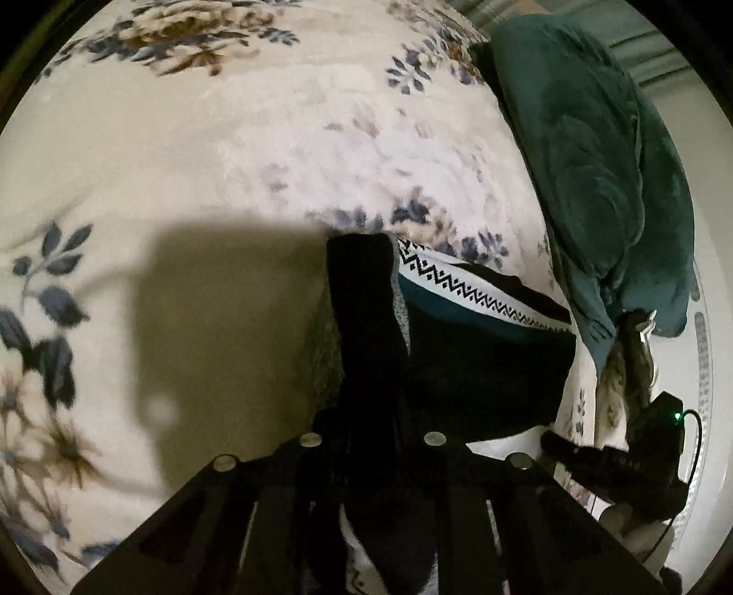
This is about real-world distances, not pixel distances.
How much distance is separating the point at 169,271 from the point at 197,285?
0.015 m

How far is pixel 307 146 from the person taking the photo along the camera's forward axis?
0.147m

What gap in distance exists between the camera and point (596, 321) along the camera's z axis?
1.173ft

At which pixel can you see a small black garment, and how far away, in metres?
(481, 357), 0.172 metres

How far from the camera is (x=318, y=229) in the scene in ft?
0.469

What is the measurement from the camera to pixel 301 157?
14.4 centimetres

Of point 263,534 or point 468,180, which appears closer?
point 263,534

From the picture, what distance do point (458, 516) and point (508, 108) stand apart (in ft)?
1.595

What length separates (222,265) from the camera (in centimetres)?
11.4

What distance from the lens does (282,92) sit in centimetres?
14.3

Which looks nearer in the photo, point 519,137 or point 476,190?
point 476,190

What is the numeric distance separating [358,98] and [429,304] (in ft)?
0.540

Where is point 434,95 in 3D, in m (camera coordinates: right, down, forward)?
(0.068, -0.219, 0.235)

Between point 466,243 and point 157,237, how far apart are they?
0.669 ft

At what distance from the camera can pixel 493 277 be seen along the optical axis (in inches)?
7.42

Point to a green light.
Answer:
(678,416)

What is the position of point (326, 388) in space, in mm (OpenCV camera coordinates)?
(-19, 38, 123)

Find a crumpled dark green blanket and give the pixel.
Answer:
[595,160]

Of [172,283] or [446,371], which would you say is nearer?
[172,283]

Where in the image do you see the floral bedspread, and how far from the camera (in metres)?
[228,137], 0.120 metres

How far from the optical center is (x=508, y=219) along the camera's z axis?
25.6 centimetres
